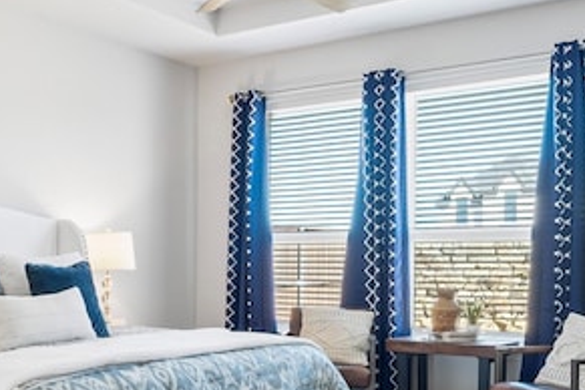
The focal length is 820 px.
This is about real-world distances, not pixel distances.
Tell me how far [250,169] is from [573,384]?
2944 mm

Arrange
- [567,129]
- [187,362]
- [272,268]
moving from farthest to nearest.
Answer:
[272,268] > [567,129] > [187,362]

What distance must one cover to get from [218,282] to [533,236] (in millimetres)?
2486

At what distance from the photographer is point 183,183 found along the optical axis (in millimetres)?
6579

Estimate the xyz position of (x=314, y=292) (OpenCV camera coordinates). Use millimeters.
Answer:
(159, 729, 6164)

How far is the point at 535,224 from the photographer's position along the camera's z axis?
5.15m

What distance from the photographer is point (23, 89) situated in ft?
17.0

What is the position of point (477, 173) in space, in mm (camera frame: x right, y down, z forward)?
(1181, -123, 5590)

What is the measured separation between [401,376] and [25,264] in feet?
8.46

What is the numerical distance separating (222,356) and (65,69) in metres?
2.89

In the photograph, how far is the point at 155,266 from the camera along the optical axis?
6.24 meters

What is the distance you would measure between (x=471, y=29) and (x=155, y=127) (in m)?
2.34

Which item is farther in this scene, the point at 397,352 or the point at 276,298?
the point at 276,298

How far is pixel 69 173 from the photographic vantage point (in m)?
5.50

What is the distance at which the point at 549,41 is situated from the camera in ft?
17.5

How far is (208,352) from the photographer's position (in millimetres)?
3314

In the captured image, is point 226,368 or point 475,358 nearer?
point 226,368

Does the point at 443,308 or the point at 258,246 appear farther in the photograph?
the point at 258,246

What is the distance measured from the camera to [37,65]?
528cm

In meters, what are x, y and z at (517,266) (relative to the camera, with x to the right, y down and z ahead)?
(1.41, 0.46, 5.42)

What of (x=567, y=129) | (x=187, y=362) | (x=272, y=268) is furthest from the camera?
(x=272, y=268)

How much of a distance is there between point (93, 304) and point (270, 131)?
263 cm

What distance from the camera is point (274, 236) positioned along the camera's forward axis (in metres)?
6.35
